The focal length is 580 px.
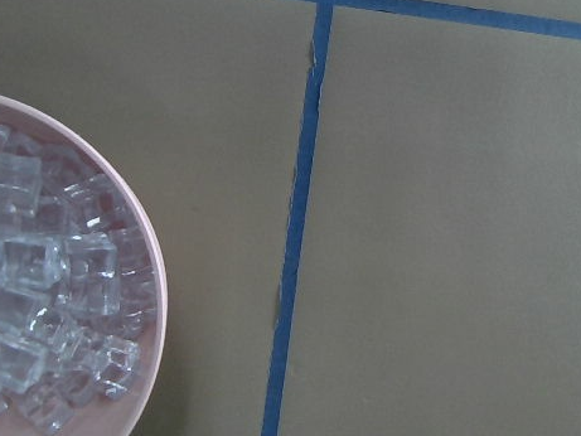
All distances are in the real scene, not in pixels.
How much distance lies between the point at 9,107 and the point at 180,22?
130 millimetres

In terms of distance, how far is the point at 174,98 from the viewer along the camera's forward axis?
35.8 centimetres

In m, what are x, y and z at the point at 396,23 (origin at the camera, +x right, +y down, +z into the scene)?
(0.065, -0.119, 0.352)

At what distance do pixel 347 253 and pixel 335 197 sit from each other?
3.6cm

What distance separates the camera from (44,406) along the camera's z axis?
0.324 metres

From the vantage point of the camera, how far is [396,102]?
13.96 inches

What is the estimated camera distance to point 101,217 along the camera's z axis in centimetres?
30.8

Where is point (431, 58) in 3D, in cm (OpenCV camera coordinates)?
(8.7, -9.8, 35.3)

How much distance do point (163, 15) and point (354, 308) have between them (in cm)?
21.3

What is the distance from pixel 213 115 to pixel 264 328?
0.134m

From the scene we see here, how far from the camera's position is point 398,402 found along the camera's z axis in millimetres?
363

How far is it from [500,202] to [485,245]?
28mm

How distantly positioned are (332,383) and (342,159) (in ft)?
0.458

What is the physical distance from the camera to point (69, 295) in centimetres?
30.6

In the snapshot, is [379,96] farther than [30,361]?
Yes

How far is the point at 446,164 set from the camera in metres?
0.355

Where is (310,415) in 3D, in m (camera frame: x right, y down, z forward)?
(0.013, 0.123, 0.364)

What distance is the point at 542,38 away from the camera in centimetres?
35.0

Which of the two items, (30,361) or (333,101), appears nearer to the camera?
(30,361)

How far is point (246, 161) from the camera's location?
14.12 inches

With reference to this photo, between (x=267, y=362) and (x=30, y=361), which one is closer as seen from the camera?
(x=30, y=361)
